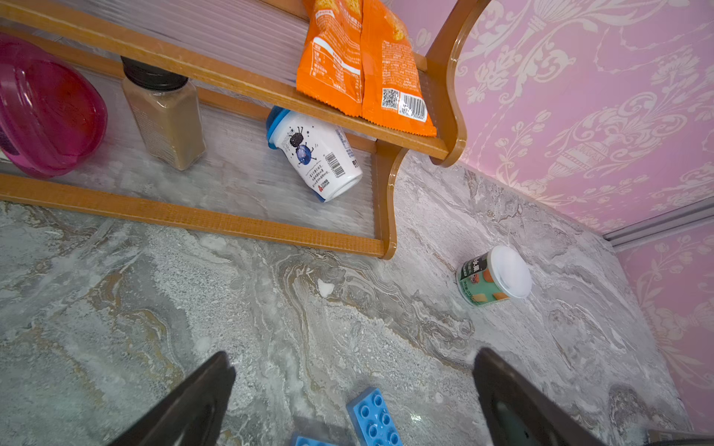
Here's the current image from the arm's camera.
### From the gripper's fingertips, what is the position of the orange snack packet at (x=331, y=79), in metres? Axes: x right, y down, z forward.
(-0.017, -0.147, 0.089)

